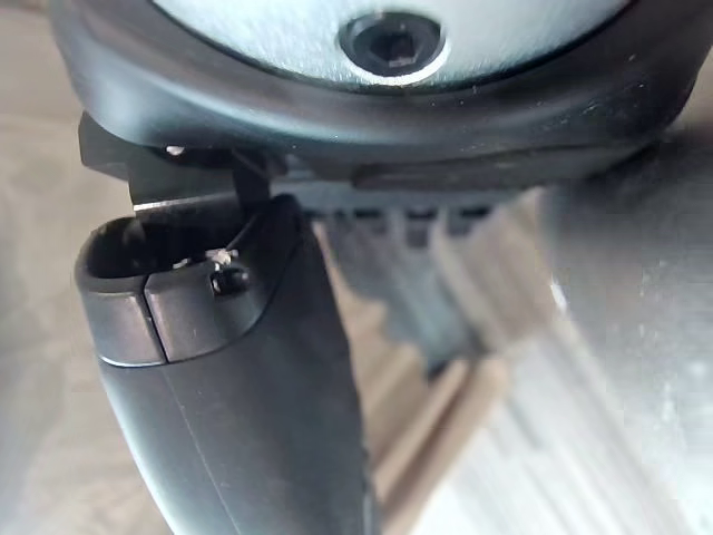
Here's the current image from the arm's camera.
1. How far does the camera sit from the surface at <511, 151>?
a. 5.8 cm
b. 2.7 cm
a
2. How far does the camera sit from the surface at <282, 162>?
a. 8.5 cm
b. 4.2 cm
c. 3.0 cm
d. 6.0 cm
d
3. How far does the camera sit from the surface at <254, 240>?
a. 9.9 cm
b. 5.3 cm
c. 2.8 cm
b
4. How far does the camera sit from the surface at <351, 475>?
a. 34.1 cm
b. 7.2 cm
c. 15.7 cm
b
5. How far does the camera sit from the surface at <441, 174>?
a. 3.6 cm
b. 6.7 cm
b
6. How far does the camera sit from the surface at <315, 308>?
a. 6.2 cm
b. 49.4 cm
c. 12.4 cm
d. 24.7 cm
a
